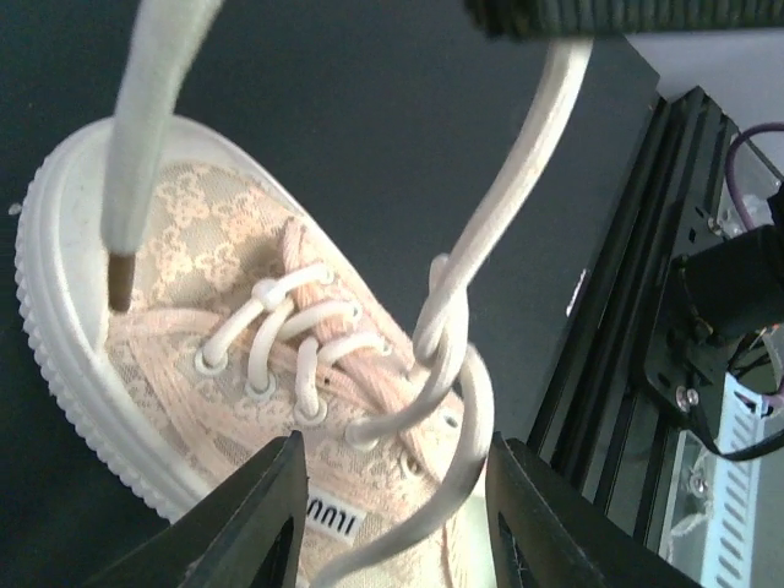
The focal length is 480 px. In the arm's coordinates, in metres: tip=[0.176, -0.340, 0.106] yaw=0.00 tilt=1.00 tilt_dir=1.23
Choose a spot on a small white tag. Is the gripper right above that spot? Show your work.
Small white tag: pixel (333, 517)
Going straight down, the gripper lands at: (331, 480)
Gap right in the image ≈ 0.002 m
Gap up in the image ≈ -0.009 m
Image right, in the arm's axes = (cos(yaw), sin(yaw)) = (cos(0.00), sin(0.00)) = (1.000, 0.000)
Image up, in the arm's axes = (-sin(yaw), cos(yaw)) = (0.000, 1.000)
Move = gap right × image right + gap up × image up = 0.002 × (1.000, 0.000) + (-0.009) × (0.000, 1.000) = (0.002, -0.009) m
Target = tip + move = (0.176, -0.340) + (0.002, -0.009) = (0.178, -0.349) m
Distance to move = √(0.002² + (-0.009)²) = 0.009 m
Lined up (within 0.02 m)? 0.009 < 0.02, so yes
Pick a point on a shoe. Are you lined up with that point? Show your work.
Shoe: pixel (251, 337)
Going straight down, the gripper lands at: (331, 480)
Gap right in the image ≈ -0.024 m
Gap up in the image ≈ 0.038 m
Image right, in the arm's axes = (cos(yaw), sin(yaw)) = (cos(0.00), sin(0.00)) = (1.000, 0.000)
Image up, in the arm's axes = (-sin(yaw), cos(yaw)) = (0.000, 1.000)
Move = gap right × image right + gap up × image up = -0.024 × (1.000, 0.000) + 0.038 × (0.000, 1.000) = (-0.024, 0.038) m
Target = tip + move = (0.176, -0.340) + (-0.024, 0.038) = (0.152, -0.302) m
Distance to move = √((-0.024)² + 0.038²) = 0.045 m
Lined up (within 0.02 m)? 0.045 ≥ 0.02, so no
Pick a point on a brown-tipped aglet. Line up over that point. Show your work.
Brown-tipped aglet: pixel (124, 272)
Going straight down, the gripper lands at: (331, 480)
Gap right in the image ≈ -0.060 m
Gap up in the image ≈ 0.051 m
Image right, in the arm's axes = (cos(yaw), sin(yaw)) = (cos(0.00), sin(0.00)) = (1.000, 0.000)
Image up, in the arm's axes = (-sin(yaw), cos(yaw)) = (0.000, 1.000)
Move = gap right × image right + gap up × image up = -0.060 × (1.000, 0.000) + 0.051 × (0.000, 1.000) = (-0.060, 0.051) m
Target = tip + move = (0.176, -0.340) + (-0.060, 0.051) = (0.116, -0.289) m
Distance to move = √((-0.060)² + 0.051²) = 0.079 m
Lined up already (within 0.02 m)? 0.079 ≥ 0.02, so no
